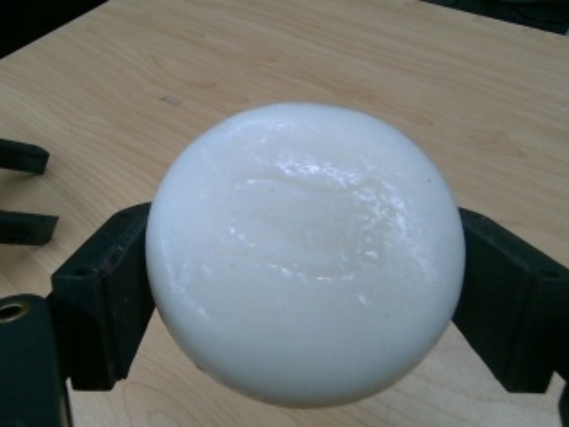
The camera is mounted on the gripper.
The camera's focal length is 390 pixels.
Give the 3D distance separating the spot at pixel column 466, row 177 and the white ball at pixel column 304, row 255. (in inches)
roughly 10 in

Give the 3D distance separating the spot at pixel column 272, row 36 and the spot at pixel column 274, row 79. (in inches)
roughly 3 in

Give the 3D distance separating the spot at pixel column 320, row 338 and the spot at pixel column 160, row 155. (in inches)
roughly 11 in

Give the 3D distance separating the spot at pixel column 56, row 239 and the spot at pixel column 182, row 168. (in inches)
roughly 9 in

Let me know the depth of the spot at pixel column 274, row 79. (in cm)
I'd say 36 cm.

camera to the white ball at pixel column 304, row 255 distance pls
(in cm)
The depth is 7 cm.

